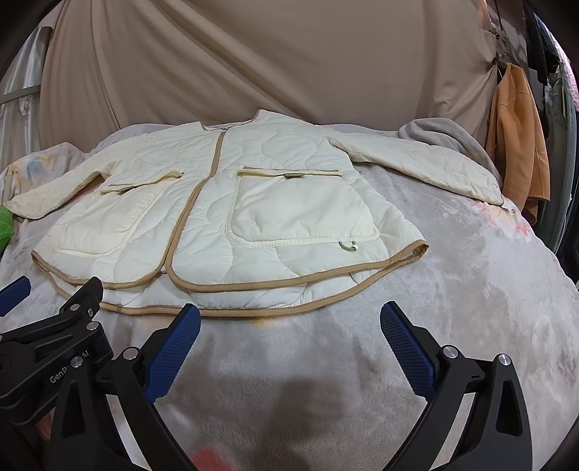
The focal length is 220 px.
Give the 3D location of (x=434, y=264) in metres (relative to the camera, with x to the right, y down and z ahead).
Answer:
(0.147, 0.021, 0.194)

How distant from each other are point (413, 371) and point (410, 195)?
0.332 m

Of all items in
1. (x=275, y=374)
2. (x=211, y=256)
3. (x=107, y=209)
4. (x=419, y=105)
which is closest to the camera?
(x=275, y=374)

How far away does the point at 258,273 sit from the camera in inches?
6.36

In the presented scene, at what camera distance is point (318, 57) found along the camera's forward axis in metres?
0.439

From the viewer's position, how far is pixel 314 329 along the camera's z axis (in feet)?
0.472

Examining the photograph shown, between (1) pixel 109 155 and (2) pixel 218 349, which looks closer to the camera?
(2) pixel 218 349

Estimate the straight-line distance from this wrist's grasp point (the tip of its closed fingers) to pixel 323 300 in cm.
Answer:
3.6

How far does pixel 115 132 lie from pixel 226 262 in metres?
0.738

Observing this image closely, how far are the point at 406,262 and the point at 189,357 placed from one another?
198 millimetres

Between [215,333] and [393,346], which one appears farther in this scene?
[215,333]

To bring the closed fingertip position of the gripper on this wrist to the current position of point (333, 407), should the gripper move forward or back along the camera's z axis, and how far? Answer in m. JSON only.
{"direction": "back", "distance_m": 0.027}

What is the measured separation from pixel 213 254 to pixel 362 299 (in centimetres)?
12.2

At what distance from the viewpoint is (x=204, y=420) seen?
9.1 cm

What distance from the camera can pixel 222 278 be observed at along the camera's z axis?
0.513 ft

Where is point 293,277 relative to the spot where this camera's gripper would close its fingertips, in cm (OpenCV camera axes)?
(0.1, -1.2, 3.2)

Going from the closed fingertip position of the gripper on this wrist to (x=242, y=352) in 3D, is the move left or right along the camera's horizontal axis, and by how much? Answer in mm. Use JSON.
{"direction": "left", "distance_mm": 32}

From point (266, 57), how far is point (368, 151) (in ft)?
1.229

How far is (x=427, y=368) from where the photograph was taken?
2.32 inches

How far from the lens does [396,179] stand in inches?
14.65

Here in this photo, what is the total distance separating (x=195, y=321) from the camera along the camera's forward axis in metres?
0.102

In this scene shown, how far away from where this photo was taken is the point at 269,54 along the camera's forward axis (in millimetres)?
429

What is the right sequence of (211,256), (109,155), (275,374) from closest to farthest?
(275,374), (211,256), (109,155)

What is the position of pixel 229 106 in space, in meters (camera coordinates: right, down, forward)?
(-0.175, -0.393, 0.540)

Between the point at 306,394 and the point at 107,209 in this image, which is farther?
the point at 107,209

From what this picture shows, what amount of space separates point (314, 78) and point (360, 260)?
1.829 feet

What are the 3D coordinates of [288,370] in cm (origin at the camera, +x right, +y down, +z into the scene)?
(-0.1, 7.7, 12.1)
